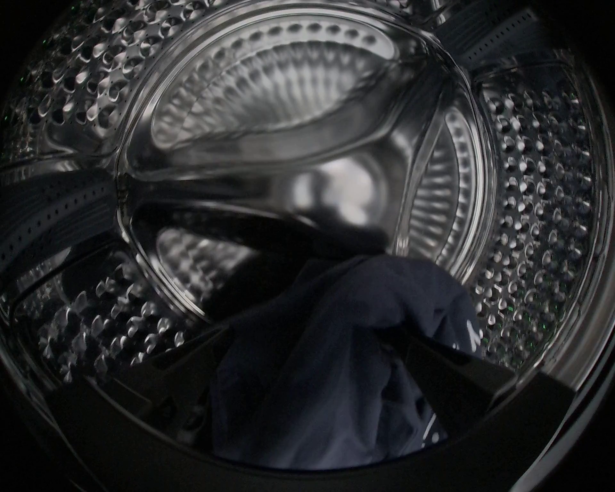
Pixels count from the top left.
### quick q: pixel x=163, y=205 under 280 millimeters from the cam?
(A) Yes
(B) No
A

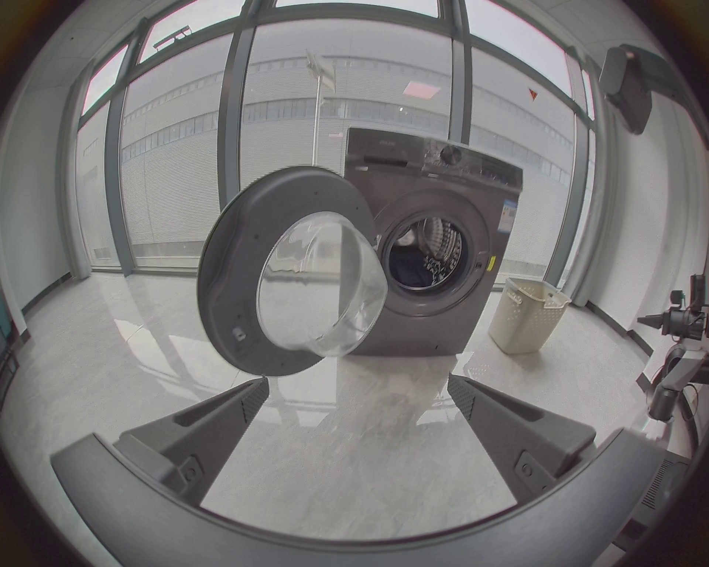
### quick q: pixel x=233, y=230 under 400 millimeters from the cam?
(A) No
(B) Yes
B

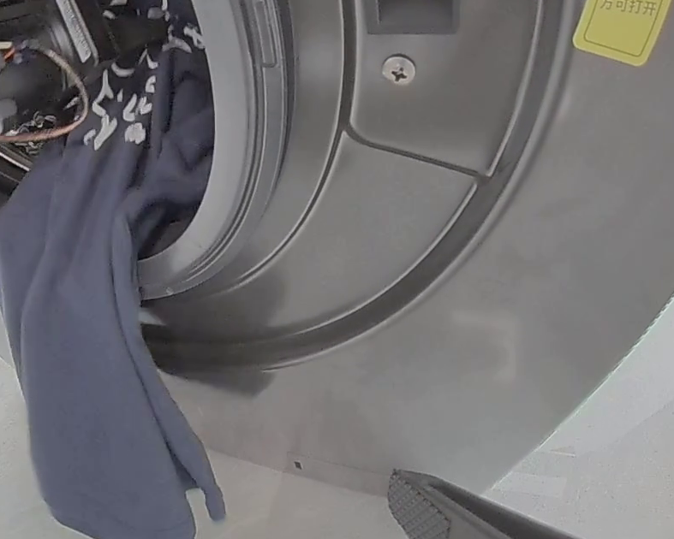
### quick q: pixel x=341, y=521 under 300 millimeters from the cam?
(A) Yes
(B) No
B

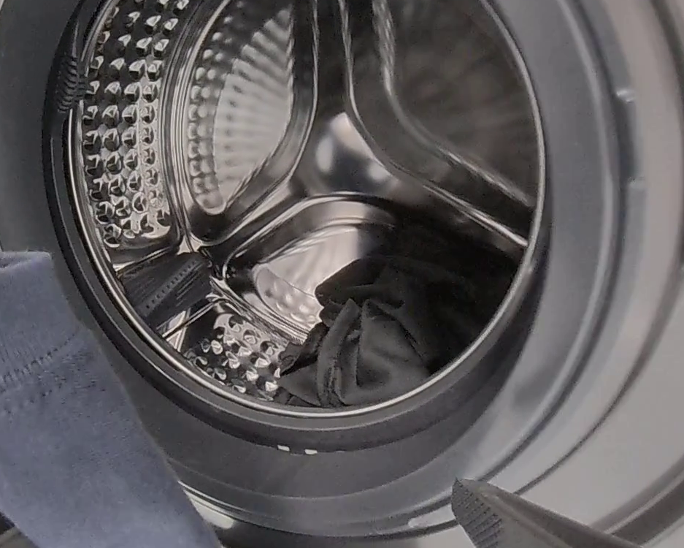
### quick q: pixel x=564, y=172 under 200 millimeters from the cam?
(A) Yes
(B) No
A

